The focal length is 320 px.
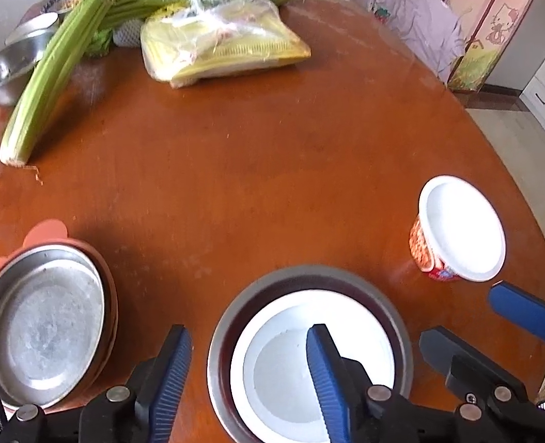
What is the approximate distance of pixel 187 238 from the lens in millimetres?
274

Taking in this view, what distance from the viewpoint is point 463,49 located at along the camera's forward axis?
0.981 m

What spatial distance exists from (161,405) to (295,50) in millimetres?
428

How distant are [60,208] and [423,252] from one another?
35.8 centimetres

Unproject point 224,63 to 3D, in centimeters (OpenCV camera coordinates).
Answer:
(-5.6, -19.7, 35.5)

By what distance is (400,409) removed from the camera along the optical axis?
0.067 meters

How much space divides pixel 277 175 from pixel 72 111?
0.936 feet

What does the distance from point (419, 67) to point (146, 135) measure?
48.6 cm

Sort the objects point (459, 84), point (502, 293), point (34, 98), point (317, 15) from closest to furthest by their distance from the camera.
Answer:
point (502, 293) < point (34, 98) < point (317, 15) < point (459, 84)

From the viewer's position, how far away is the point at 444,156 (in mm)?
377

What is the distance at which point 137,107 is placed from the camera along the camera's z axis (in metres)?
0.351

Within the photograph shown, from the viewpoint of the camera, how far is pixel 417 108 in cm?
42.4

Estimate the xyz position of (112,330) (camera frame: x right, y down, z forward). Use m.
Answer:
(-0.114, 0.077, 0.197)

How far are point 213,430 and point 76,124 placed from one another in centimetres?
37.1

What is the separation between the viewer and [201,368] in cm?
22.1

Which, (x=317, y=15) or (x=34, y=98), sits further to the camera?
(x=317, y=15)

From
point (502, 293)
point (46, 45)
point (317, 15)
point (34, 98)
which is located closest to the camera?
point (502, 293)

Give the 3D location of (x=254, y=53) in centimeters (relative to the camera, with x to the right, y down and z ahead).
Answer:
(-2.0, -21.5, 36.5)

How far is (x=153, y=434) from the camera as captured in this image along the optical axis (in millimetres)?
64

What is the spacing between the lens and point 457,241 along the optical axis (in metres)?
0.301

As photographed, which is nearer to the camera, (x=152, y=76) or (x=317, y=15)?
(x=152, y=76)

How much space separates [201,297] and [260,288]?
0.207 feet
